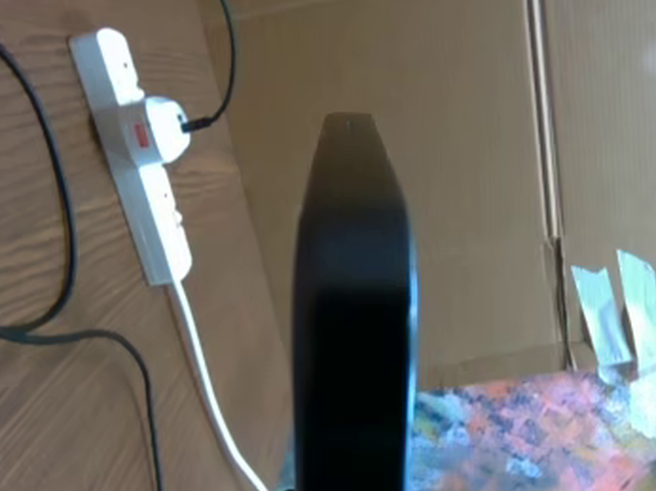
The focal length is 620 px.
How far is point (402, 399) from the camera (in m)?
0.054
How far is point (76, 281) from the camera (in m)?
0.421
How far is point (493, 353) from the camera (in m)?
0.967
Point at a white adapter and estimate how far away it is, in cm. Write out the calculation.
Location: (139, 122)
Opposite edges: (109, 29), (189, 269)
Span in pixels = sqrt((189 - 109)**2 + (269 - 29)**2) = 253 px
Real span ~ 20.5 cm
Depth = focal length * real span / span in pixels = 620 * 20.5 / 253 = 50.2 cm
